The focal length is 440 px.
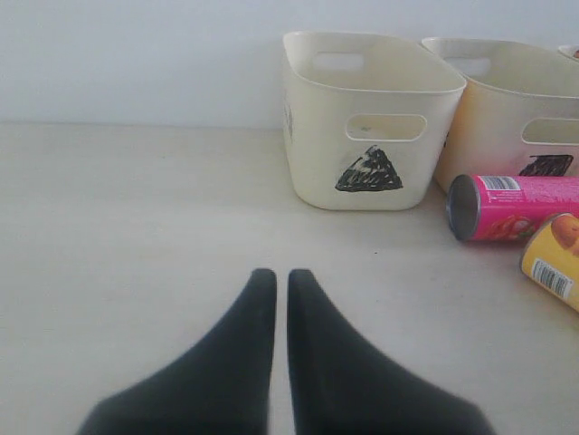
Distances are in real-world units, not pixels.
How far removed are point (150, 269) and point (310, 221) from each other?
173 millimetres

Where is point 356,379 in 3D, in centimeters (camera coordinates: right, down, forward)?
(1.0, 2.6, 6.5)

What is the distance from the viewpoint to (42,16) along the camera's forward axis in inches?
22.47

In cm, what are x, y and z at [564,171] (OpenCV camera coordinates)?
(30.8, -2.9, 50.1)

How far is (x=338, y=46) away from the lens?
0.614 m

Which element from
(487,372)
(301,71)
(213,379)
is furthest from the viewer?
(301,71)

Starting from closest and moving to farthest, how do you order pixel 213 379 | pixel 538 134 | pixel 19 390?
pixel 213 379, pixel 19 390, pixel 538 134

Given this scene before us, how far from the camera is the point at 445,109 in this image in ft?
1.454

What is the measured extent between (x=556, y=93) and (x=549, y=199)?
0.720 ft

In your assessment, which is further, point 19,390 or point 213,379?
point 19,390

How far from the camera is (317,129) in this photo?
0.446 m

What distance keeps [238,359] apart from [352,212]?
1.440 ft

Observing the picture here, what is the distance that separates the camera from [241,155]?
0.606 metres

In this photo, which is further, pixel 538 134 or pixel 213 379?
pixel 538 134

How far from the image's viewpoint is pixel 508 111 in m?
0.452

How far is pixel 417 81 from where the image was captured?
563mm

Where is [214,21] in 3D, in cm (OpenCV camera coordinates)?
(-9.6, -23.2, 59.2)

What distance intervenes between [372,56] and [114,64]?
0.355m

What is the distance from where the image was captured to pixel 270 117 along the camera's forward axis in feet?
2.222

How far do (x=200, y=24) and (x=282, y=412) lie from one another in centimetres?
48.8

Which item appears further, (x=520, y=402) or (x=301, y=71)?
(x=301, y=71)

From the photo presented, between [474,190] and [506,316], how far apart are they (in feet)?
0.403

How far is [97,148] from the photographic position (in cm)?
59.9
